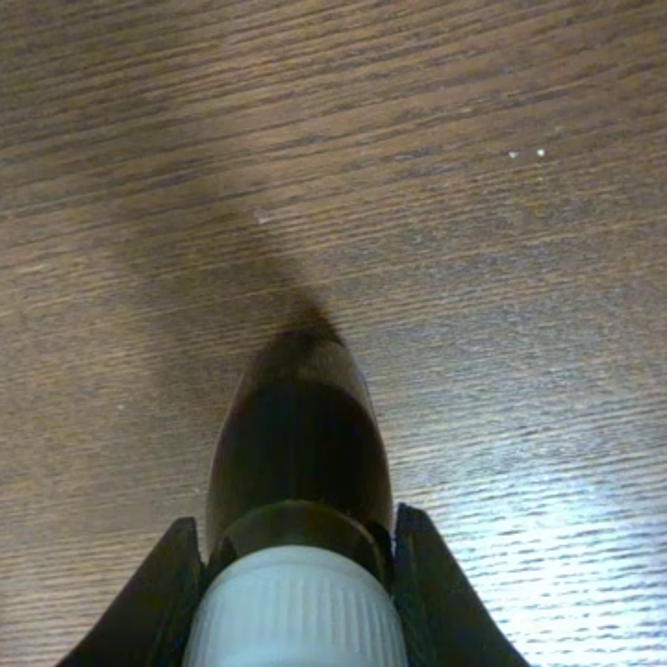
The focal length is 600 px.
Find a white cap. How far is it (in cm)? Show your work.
Pixel: (297, 610)
Edge pixels: (199, 606), (391, 606)
Span in pixels = 391 - 199 = 192 px
Real span: about 2.2 cm
Distance from the camera = focal length * real span / span in pixels = 600 * 2.2 / 192 = 6.9 cm
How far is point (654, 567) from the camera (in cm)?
17.4
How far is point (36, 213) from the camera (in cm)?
16.5
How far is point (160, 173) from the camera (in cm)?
16.1
